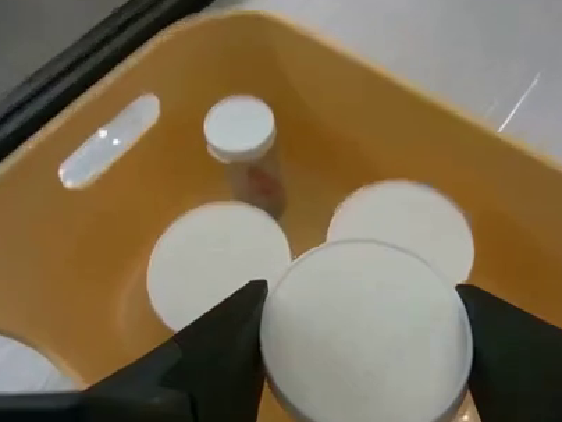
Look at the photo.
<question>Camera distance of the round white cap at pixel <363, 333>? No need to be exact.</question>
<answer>9 cm.</answer>
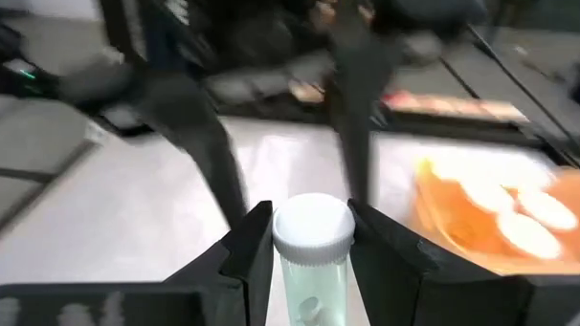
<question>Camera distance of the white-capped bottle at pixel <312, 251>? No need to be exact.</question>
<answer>9 cm.</answer>
